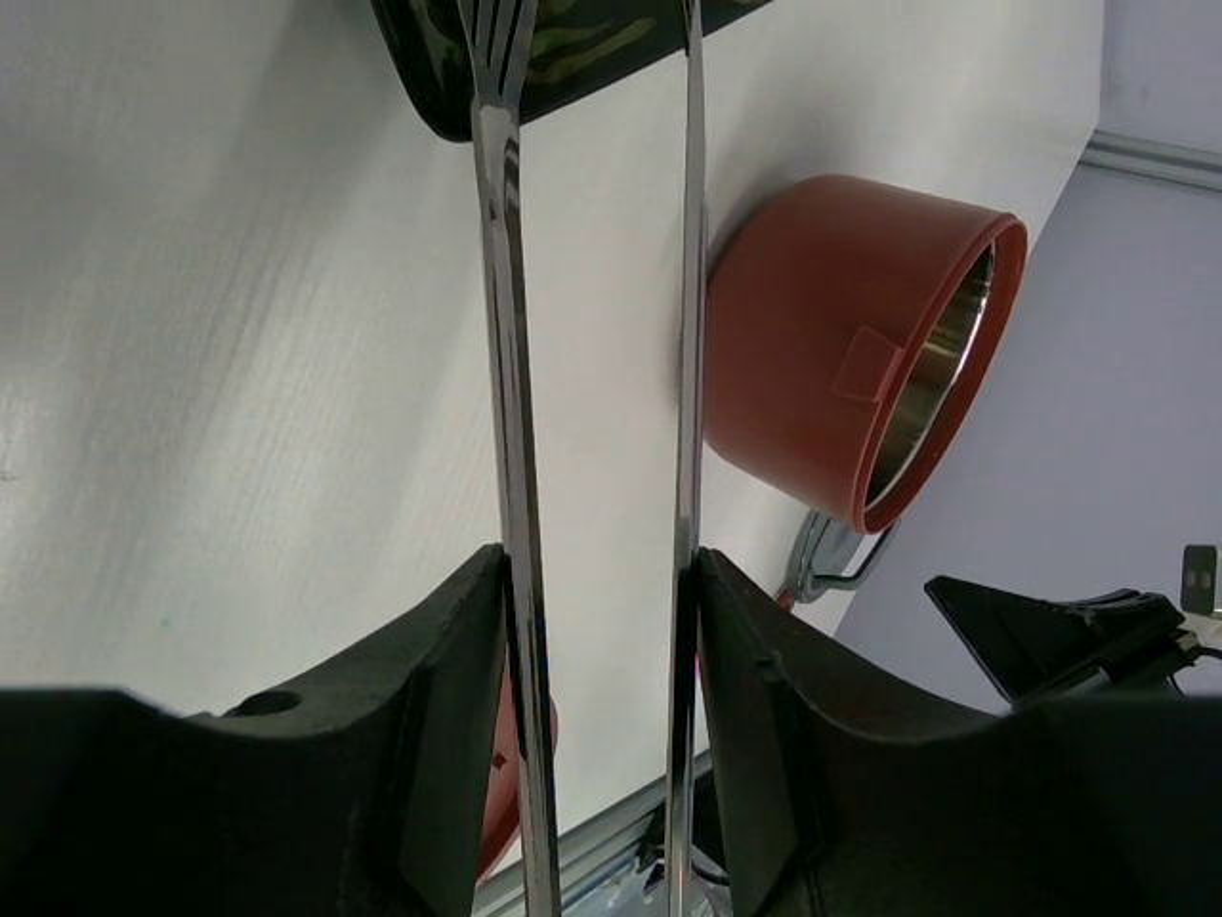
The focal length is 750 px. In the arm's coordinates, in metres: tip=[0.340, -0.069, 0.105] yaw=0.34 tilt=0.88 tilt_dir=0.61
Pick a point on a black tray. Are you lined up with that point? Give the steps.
Black tray: at (592, 42)
Going straight down, the gripper lands at: (331, 390)
Offset right in the picture ≈ 0.079 m
Offset up in the picture ≈ 0.076 m
Picture right, in the arm's axes = (cos(yaw), sin(yaw)) = (cos(0.34), sin(0.34)) = (0.943, 0.333)
Picture up, in the arm's axes = (-sin(yaw), cos(yaw)) = (-0.333, 0.943)
Move = offset right · picture right + offset up · picture up = 0.079 · (0.943, 0.333) + 0.076 · (-0.333, 0.943) = (0.049, 0.098) m
Target = tip + move = (0.340, -0.069) + (0.049, 0.098) = (0.389, 0.029) m
Distance to move = √(0.049² + 0.098²) = 0.110 m
Lined up (within 0.02 m)? 0.110 ≥ 0.02, so no
